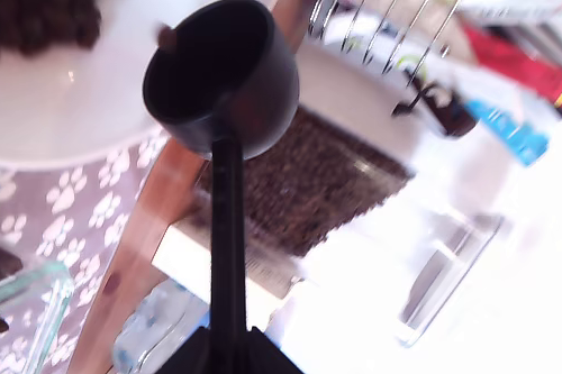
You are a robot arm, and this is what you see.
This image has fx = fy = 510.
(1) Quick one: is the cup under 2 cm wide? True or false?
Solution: False.
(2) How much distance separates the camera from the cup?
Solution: 17.1 cm.
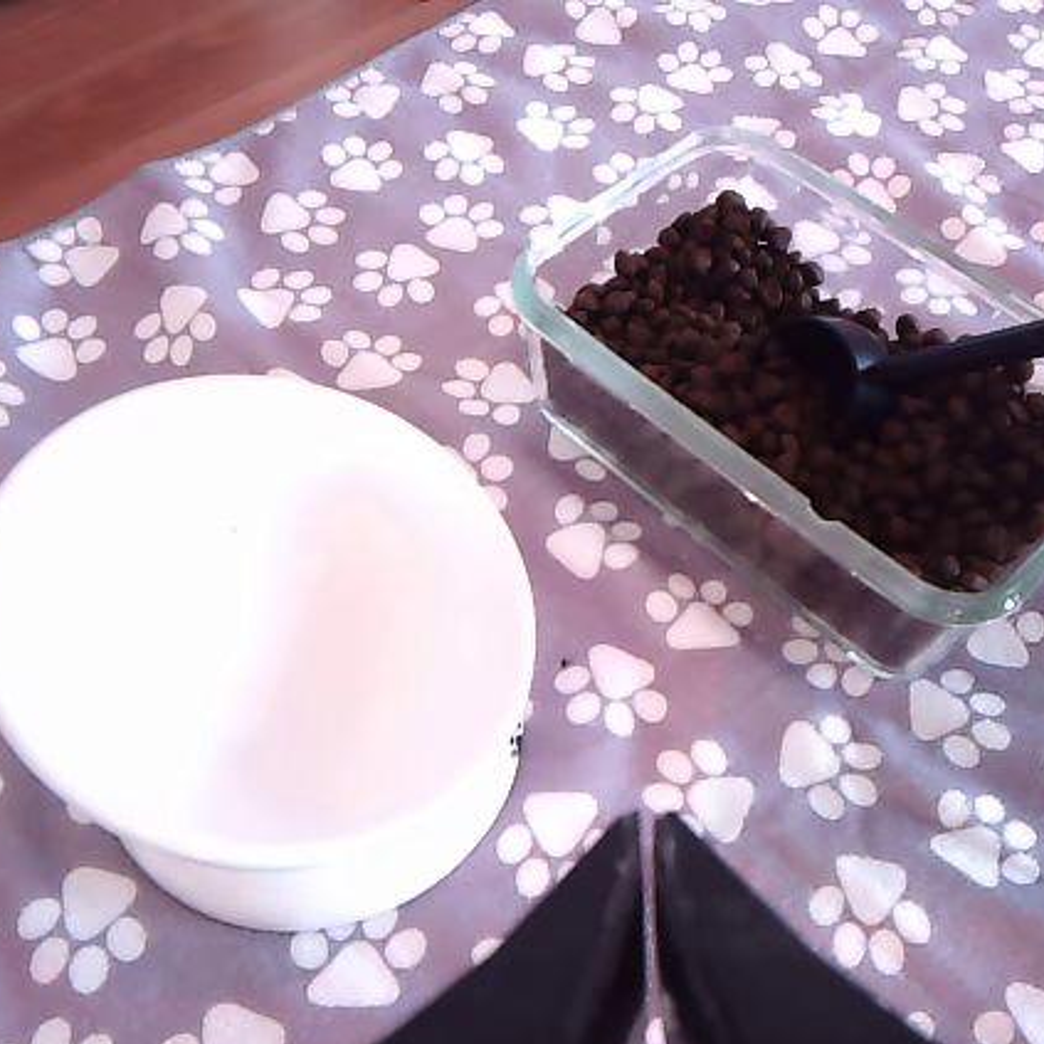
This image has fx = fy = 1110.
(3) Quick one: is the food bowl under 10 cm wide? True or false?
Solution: False.
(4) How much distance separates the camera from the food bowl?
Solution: 30.1 cm.
